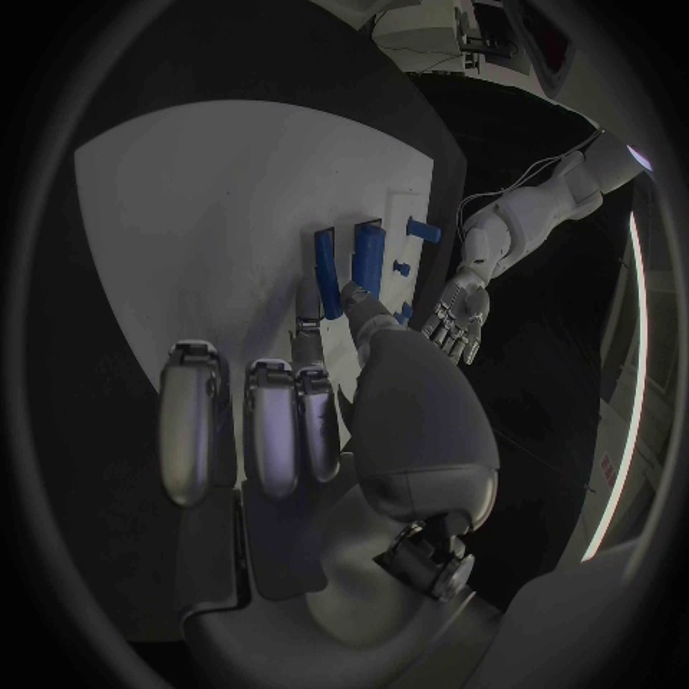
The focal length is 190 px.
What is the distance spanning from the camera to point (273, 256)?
11.5cm

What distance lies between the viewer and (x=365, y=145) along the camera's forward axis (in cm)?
13.3

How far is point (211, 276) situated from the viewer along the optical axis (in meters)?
0.089

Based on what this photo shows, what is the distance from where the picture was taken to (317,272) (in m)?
0.130

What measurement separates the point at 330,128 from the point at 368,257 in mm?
85

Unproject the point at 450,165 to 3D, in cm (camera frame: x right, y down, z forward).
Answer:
(24.4, -31.5, 31.8)

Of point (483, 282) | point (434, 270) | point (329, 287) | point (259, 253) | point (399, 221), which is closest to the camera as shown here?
point (259, 253)

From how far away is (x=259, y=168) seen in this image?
0.085 metres

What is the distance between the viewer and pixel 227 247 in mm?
90

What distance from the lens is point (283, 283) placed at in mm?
130

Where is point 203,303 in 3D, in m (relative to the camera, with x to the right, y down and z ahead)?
(-0.075, -0.017, 0.090)

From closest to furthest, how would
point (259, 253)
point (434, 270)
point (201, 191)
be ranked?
point (201, 191), point (259, 253), point (434, 270)

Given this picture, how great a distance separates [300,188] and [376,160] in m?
0.093

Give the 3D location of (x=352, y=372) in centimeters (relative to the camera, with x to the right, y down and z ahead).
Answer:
(1.7, 3.1, 25.6)

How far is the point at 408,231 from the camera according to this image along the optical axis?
0.230 metres

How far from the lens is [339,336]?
8.25 inches

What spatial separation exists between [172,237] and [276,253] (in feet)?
0.207

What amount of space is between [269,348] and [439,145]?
15.12 inches

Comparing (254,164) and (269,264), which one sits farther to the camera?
(269,264)

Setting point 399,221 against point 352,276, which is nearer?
point 352,276

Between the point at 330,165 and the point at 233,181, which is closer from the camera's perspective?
the point at 233,181

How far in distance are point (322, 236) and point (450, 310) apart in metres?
0.279

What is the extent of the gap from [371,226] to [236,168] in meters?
0.105
